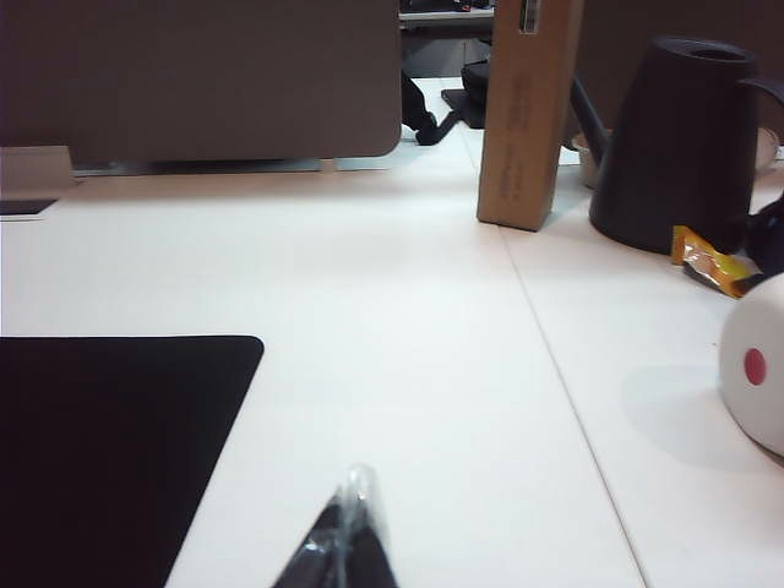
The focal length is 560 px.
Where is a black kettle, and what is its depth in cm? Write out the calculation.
Position in the image: (673, 140)
Edges: (677, 38), (677, 223)
Apparent size = 223 − 38 = 185 px
Physical size ≈ 16.2 cm
Depth = focal length × physical size ÷ apparent size = 560 × 16.2 ÷ 185 = 49.0 cm
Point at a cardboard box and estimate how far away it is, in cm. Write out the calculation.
Position in the image: (526, 110)
Edges: (486, 107), (566, 117)
Apparent size = √((566 − 486)² + (117 − 107)²) = 81 px
Physical size ≈ 7.6 cm
Depth = focal length × physical size ÷ apparent size = 560 × 7.6 ÷ 81 = 52.5 cm
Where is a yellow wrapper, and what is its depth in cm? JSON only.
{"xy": [711, 262], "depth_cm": 46.5}
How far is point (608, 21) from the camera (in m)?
0.659
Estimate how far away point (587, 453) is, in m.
0.303
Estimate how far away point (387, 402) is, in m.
0.343
